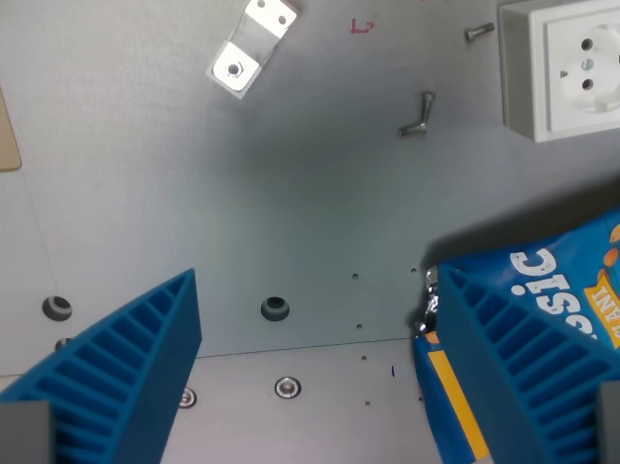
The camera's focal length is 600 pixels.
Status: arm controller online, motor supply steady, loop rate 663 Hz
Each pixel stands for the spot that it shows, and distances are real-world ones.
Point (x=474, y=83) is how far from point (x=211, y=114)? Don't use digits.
fourteen centimetres

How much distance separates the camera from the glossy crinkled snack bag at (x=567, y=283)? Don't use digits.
thirty-one centimetres

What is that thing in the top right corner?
A white power socket.

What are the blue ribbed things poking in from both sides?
They are the fingers of the gripper.

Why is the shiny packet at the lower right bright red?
It's actually blue.

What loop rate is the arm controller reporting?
663 Hz

